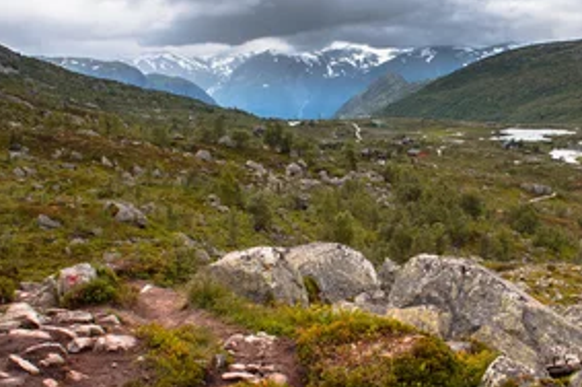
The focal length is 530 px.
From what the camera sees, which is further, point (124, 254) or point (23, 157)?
point (23, 157)

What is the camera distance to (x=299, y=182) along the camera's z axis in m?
79.7

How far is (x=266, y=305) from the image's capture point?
17.7 m

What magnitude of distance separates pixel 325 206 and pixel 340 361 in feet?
172

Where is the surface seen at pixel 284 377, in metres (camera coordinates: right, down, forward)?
(-0.03, 3.88, 11.35)

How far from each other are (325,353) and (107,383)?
4172 millimetres

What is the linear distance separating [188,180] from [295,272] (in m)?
41.2

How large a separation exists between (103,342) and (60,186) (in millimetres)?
35792

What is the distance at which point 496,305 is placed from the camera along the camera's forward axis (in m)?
16.9

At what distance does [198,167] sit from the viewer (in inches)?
2770

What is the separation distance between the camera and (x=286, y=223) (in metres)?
55.3

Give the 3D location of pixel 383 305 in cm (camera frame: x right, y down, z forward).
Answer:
(383, 454, 2098)

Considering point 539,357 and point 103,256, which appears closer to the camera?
point 539,357

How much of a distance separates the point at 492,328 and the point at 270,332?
7.31 meters

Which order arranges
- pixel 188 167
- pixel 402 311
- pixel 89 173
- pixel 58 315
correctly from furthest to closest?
pixel 188 167
pixel 89 173
pixel 402 311
pixel 58 315

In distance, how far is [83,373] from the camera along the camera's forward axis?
1135cm

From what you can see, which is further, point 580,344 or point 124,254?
point 124,254

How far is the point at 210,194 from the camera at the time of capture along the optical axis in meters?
56.2

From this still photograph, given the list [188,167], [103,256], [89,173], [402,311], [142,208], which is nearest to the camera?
[402,311]

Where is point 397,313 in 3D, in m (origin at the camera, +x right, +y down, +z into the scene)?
(3.69, 4.09, 17.52)

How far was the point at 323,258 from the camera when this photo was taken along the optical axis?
931 inches

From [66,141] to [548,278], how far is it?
180ft

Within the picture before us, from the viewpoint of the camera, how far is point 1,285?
16.1 meters
